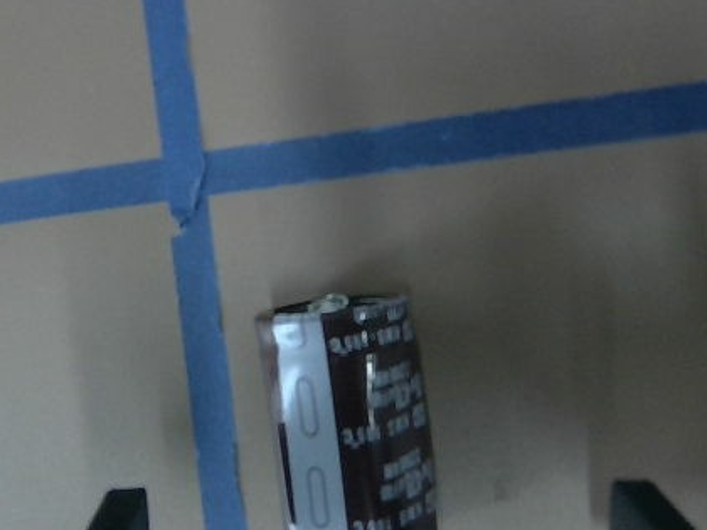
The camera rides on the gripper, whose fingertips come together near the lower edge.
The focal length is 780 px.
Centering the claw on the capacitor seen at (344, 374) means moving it 0.7 cm left and 3.4 cm up.
